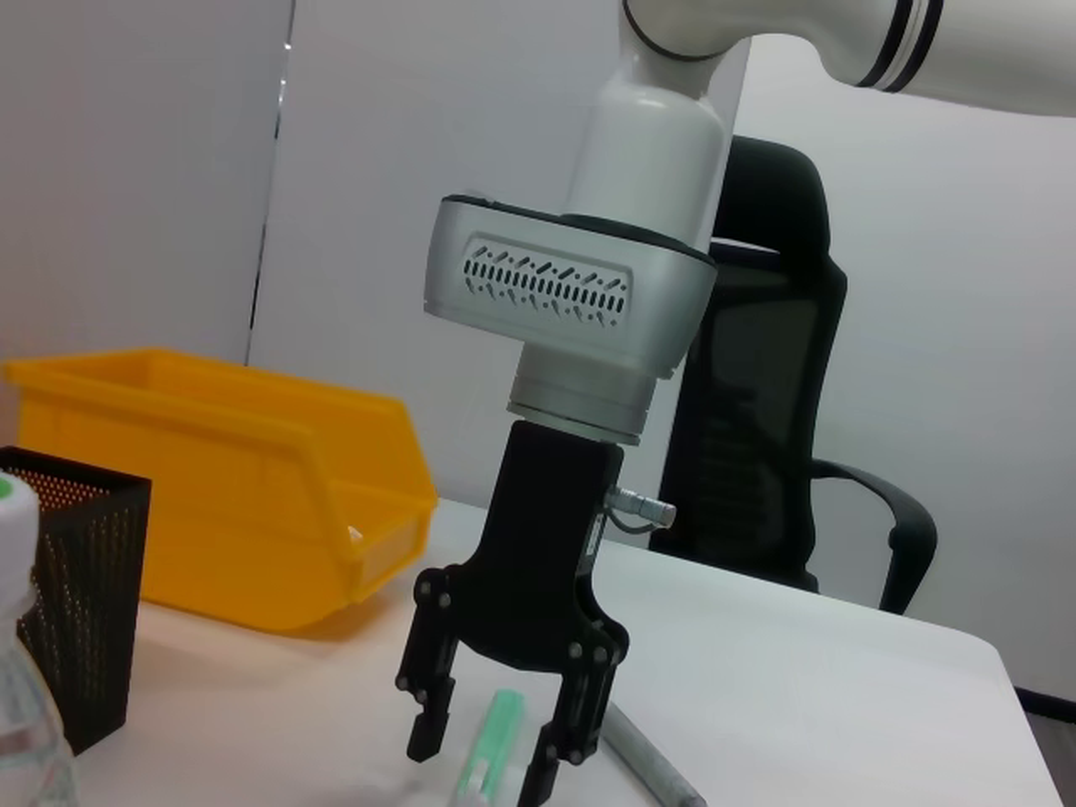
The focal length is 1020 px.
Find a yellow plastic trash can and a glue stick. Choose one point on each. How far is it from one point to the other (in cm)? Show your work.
Yellow plastic trash can: pixel (236, 486), depth ≈ 54.3 cm
Glue stick: pixel (486, 752), depth ≈ 45.2 cm
Offset across the image ≈ 17.5 cm
Depth offset = 54.3 - 45.2 = 9.1 cm
Straight-line distance = √(offset across the image² + depth offset²) = √(17.5² + 9.1²) = 19.7 cm
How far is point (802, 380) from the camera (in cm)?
189.3
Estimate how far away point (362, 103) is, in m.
0.91
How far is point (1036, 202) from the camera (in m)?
2.42
